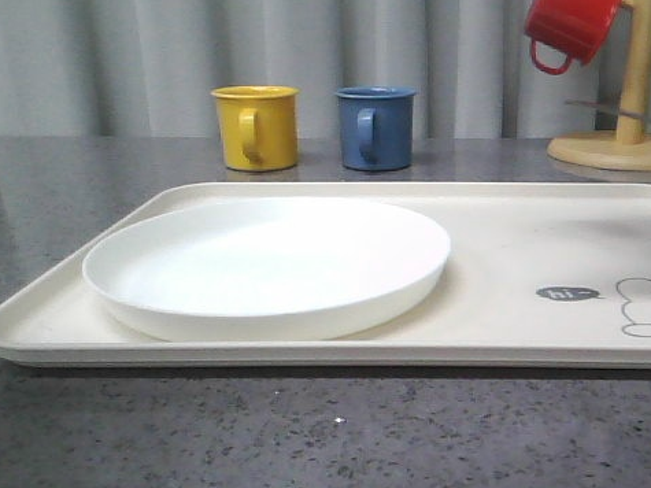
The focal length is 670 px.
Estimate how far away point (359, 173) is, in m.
0.616
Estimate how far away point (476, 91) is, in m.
0.751
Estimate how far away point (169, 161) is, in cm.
78.4
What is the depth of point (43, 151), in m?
0.777
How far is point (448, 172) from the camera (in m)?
0.849
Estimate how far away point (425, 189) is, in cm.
50.7
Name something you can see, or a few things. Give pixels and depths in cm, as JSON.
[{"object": "white round plate", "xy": [151, 267], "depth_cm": 37.8}, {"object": "grey curtain", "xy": [65, 63], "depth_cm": 74.8}, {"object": "yellow enamel mug", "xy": [258, 124], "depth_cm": 58.8}, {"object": "red enamel mug", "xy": [573, 22], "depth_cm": 60.8}, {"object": "wooden mug tree stand", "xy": [631, 145], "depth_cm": 66.5}, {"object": "blue enamel mug", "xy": [376, 122], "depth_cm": 59.3}]
